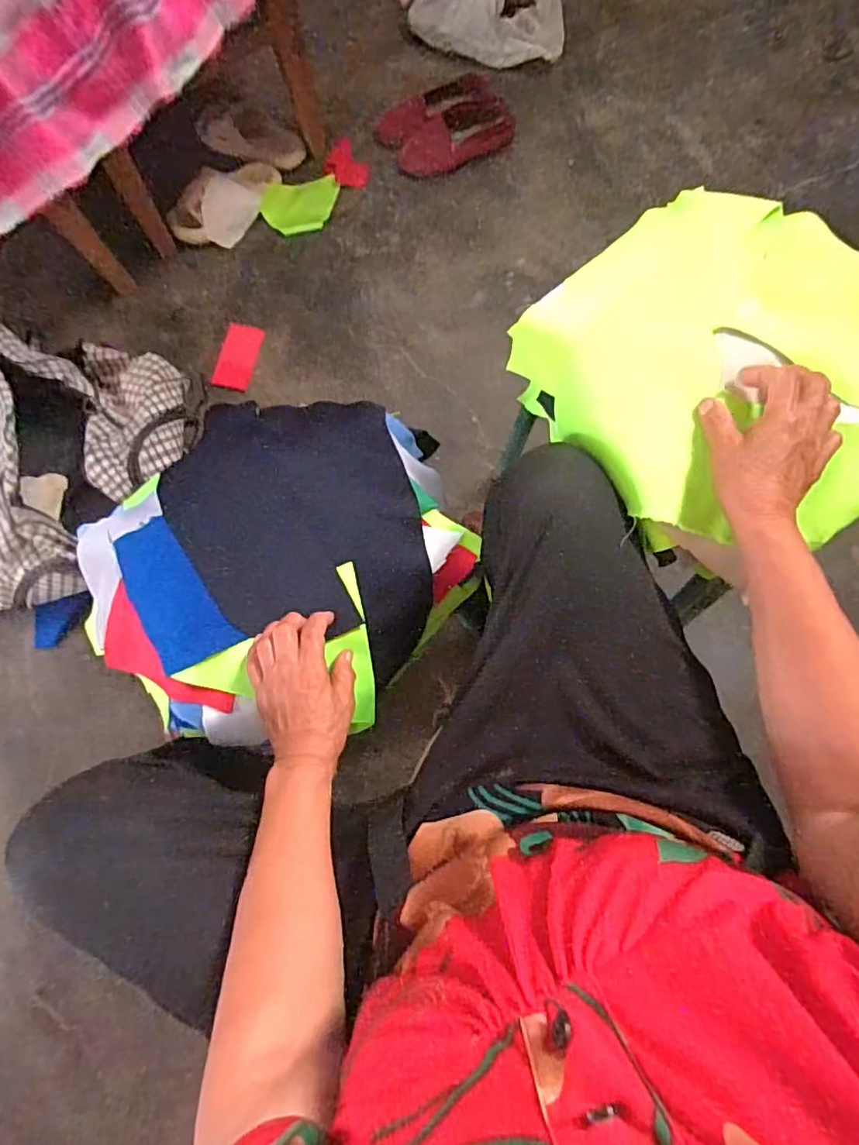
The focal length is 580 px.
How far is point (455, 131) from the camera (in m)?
1.062
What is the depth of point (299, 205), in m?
1.067
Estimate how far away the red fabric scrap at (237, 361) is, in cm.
102.8
